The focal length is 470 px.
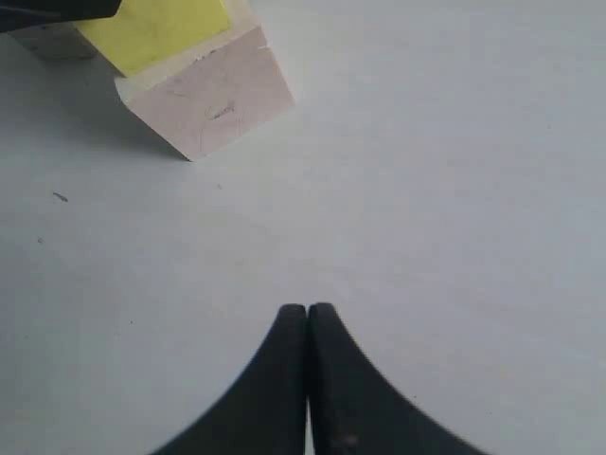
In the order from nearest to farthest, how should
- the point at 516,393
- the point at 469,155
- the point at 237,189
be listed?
the point at 516,393, the point at 469,155, the point at 237,189

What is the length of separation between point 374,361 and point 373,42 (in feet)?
0.65

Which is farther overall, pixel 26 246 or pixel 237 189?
pixel 26 246

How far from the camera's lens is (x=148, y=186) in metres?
0.31

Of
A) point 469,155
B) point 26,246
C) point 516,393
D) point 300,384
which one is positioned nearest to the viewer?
point 300,384

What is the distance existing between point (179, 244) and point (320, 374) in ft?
0.74

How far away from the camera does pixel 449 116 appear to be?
0.919 feet

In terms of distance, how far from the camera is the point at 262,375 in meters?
0.08

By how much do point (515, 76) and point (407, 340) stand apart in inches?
6.56

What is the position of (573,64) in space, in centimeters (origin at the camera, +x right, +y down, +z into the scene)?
(15.7, -8.3, 27.3)

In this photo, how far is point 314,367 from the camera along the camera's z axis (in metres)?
0.09

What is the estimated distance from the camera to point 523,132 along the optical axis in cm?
26.8

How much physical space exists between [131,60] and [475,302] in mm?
212

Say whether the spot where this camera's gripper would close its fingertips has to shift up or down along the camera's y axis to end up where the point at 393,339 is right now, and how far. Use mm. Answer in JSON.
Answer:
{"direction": "down", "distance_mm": 37}

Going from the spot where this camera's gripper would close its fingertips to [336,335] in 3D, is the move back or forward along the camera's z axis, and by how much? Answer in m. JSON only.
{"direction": "back", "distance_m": 0.022}

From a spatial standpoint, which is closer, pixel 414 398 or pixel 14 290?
pixel 414 398

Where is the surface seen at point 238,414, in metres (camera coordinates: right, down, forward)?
(-0.009, 0.031, 0.070)

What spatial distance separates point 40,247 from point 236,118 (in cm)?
16.1

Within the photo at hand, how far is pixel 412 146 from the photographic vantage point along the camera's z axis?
0.919 ft

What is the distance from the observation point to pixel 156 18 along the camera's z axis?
0.21 meters

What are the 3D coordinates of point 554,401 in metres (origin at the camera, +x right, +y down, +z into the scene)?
(0.123, 0.094, 0.229)

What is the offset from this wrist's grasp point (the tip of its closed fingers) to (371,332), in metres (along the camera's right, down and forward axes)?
(0.037, 0.034, 0.136)

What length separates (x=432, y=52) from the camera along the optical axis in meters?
0.29

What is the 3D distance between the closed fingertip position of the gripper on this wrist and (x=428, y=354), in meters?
0.15

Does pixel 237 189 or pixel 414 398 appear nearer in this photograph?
pixel 414 398

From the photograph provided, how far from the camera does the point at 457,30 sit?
295mm

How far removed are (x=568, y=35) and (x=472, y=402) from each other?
216 millimetres
